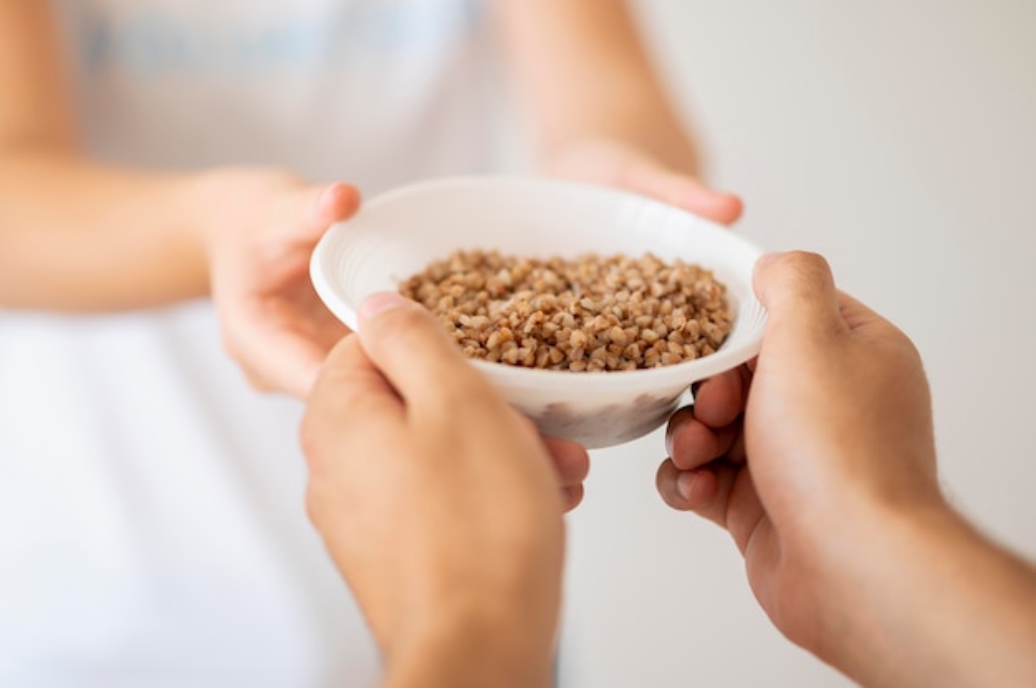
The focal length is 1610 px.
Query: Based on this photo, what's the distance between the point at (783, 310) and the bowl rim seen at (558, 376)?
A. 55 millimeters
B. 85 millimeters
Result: B
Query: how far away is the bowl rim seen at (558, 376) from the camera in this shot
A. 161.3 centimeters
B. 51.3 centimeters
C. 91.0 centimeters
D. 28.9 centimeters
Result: B
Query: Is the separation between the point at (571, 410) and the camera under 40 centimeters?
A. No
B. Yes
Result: A
